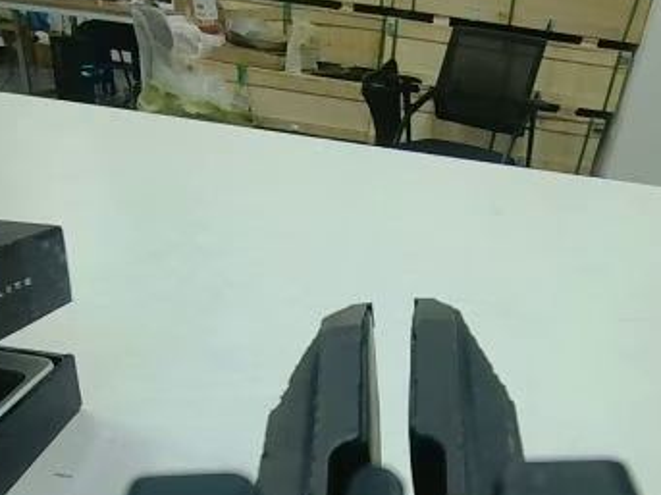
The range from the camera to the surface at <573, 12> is 2590mm.
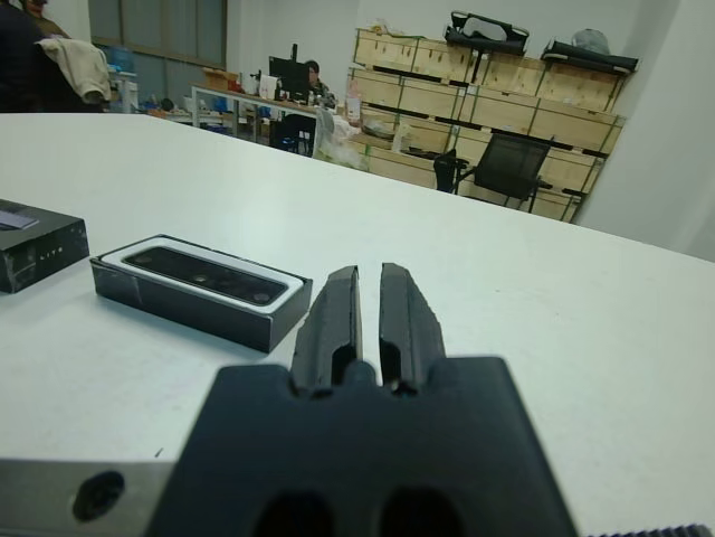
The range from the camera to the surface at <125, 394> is 130mm.
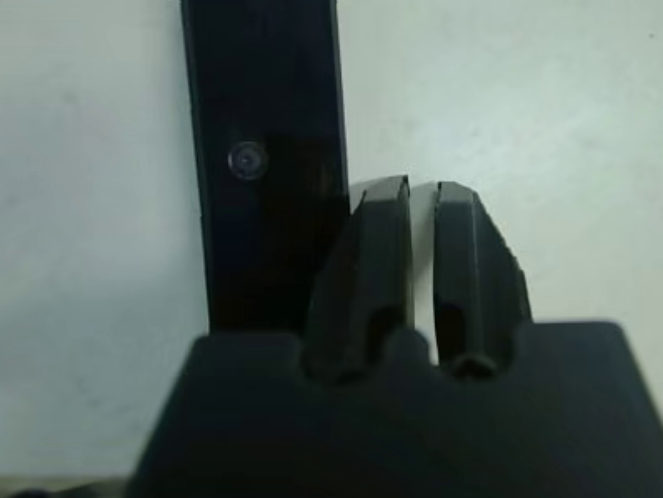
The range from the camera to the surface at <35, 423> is 118mm.
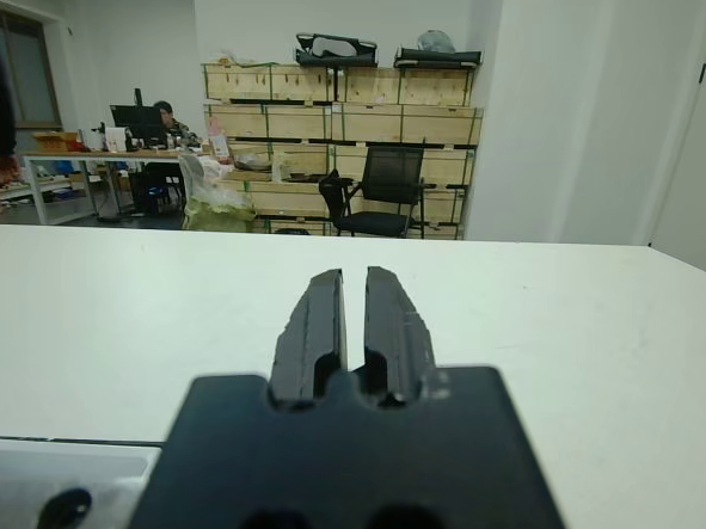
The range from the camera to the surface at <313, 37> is 2695mm.
